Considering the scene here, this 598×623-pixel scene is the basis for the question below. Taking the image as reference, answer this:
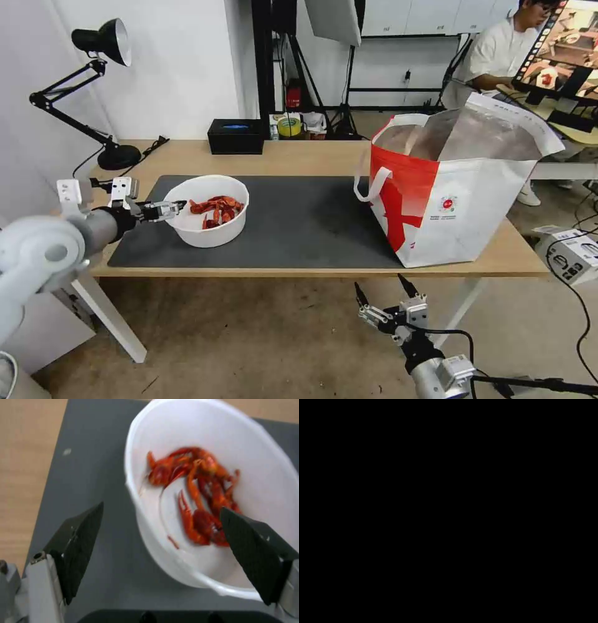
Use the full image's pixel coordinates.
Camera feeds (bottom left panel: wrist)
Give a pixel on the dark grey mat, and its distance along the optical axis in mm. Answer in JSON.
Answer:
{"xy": [96, 492], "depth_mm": 273}

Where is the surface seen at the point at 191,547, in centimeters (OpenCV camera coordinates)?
(6.9, 4.4, 24.4)

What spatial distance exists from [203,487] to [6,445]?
1.212 feet

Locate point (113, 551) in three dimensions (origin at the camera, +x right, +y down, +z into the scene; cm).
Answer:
(-5.5, 4.7, 23.8)

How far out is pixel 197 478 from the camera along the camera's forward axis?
28.3 cm

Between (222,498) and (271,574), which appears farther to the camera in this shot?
(222,498)

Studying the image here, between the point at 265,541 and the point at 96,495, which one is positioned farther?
the point at 96,495

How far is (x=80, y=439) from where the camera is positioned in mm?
315

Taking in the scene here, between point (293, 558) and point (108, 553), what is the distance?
213 mm

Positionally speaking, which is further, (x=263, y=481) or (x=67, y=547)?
(x=263, y=481)

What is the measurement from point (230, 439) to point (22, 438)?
391mm

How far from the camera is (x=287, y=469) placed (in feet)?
0.700

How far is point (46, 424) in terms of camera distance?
0.318m

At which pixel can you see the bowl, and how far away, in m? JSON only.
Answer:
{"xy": [271, 470], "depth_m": 0.228}

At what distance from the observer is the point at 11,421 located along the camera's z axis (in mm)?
304

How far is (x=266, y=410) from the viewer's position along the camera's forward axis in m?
0.502

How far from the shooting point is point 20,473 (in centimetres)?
26.4

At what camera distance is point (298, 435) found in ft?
1.531

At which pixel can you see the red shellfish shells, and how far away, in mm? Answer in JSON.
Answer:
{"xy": [199, 492], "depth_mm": 279}

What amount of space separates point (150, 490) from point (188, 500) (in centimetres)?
6.8
